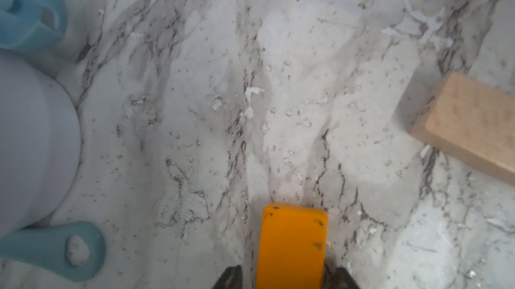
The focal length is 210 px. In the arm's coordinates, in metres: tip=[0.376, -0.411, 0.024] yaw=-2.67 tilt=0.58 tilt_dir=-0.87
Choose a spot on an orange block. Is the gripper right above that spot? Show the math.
Orange block: at (290, 258)
Where the gripper would land: (283, 275)
Error right in the image ~ 0.005 m
Error up in the image ~ 0.013 m
Image right, in the arm's axes = (cos(yaw), sin(yaw)) = (cos(-2.67), sin(-2.67)) = (-0.891, -0.454)
Image up, in the arm's axes = (-sin(yaw), cos(yaw)) = (0.454, -0.891)
Move = error right * image right + error up * image up = 0.005 * (-0.891, -0.454) + 0.013 * (0.454, -0.891) = (0.001, -0.014) m
Target = tip + move = (0.376, -0.411) + (0.001, -0.014) = (0.377, -0.425) m
Length of the move = sqrt(0.001**2 + (-0.014)**2) = 0.014 m
Lined up (within 0.02 m)? 0.014 < 0.02, so yes
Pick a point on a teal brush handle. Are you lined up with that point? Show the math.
Teal brush handle: at (65, 247)
Where the gripper would land: (283, 275)
Error right in the image ~ -0.127 m
Error up in the image ~ 0.005 m
Image right, in the arm's axes = (cos(yaw), sin(yaw)) = (cos(-2.67), sin(-2.67)) = (-0.891, -0.454)
Image up, in the arm's axes = (-sin(yaw), cos(yaw)) = (0.454, -0.891)
Move = error right * image right + error up * image up = -0.127 * (-0.891, -0.454) + 0.005 * (0.454, -0.891) = (0.115, 0.053) m
Target = tip + move = (0.376, -0.411) + (0.115, 0.053) = (0.491, -0.358) m
Length of the move = sqrt(0.115**2 + 0.053**2) = 0.127 m
Lined up (within 0.02 m)? 0.127 >= 0.02, so no
